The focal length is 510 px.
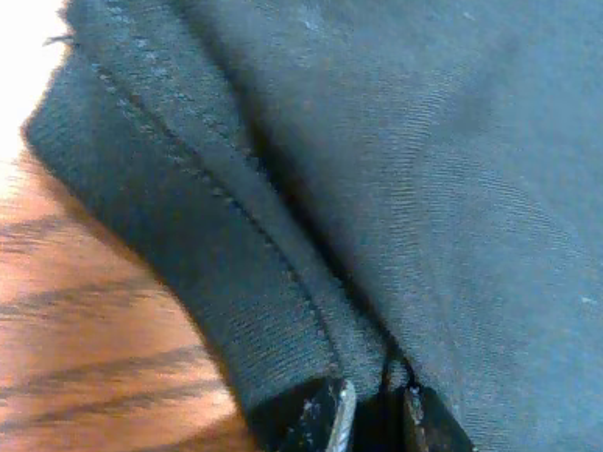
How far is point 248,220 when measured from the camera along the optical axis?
0.318 feet

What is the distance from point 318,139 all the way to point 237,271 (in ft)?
0.095

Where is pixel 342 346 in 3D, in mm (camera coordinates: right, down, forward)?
(8, 23, 95)

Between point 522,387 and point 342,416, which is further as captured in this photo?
point 522,387

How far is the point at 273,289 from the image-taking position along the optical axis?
95 millimetres

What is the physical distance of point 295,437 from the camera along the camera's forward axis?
7.0cm

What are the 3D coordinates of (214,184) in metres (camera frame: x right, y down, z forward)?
(-0.016, -0.008, 0.097)

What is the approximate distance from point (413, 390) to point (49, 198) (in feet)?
0.237

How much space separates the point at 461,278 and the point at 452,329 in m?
0.011

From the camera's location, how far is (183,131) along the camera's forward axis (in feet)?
0.316

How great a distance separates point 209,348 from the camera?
0.097m

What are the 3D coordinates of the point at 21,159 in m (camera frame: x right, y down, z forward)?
(-0.049, -0.012, 0.097)

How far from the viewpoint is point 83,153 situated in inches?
3.83

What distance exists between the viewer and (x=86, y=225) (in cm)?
9.7

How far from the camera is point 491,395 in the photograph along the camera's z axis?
0.099 meters

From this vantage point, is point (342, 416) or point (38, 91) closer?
point (342, 416)

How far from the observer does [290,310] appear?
0.094m

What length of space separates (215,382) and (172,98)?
0.052 m

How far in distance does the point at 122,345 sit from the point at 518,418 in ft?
0.258

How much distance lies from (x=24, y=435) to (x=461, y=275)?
0.083 m
